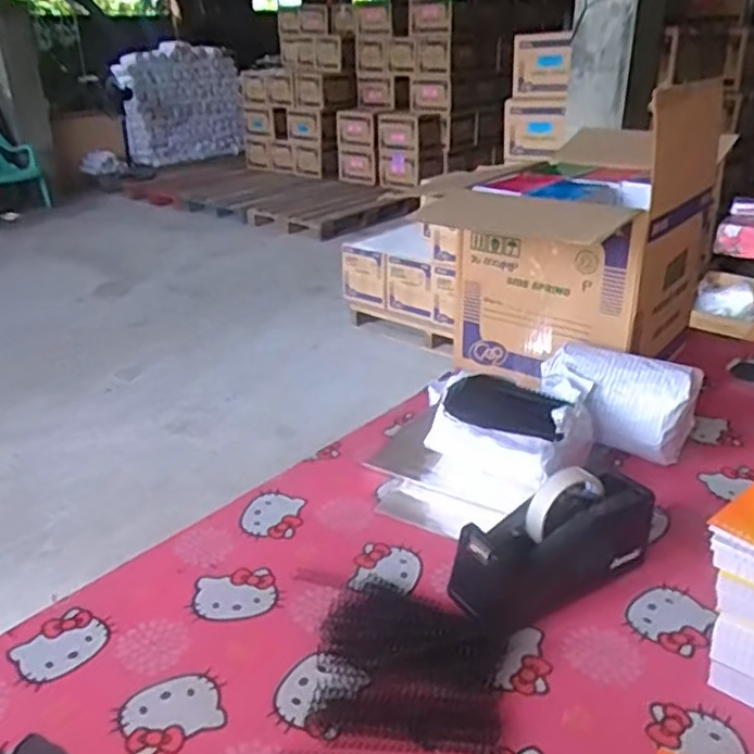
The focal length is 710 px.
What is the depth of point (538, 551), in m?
0.638
